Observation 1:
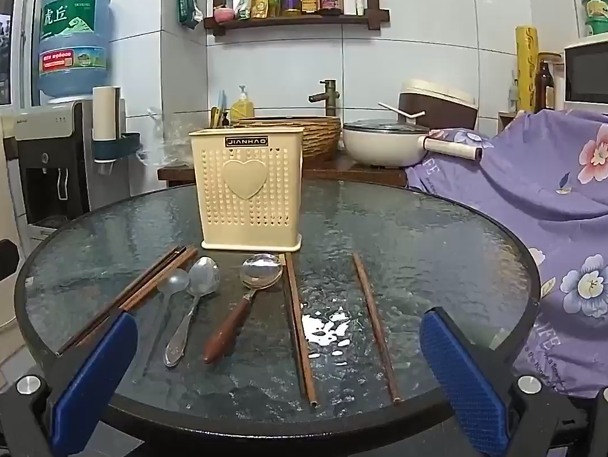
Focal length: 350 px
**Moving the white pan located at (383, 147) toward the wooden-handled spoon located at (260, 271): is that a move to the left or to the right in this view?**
left

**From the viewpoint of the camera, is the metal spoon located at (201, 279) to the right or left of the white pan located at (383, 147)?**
left

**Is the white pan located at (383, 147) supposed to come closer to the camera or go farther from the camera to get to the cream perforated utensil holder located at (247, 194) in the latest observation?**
closer

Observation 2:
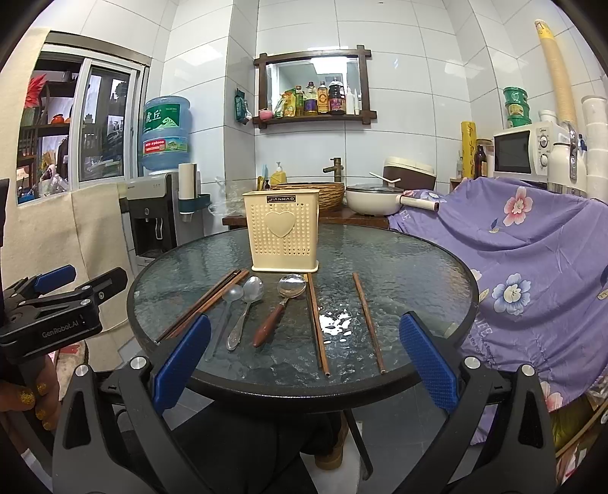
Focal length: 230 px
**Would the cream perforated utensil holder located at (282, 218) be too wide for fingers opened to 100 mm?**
Yes.

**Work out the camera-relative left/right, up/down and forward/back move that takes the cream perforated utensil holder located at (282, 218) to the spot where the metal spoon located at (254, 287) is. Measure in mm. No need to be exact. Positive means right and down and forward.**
[-37, +116, -70]

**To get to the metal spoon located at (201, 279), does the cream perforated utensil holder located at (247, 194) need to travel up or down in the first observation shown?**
down

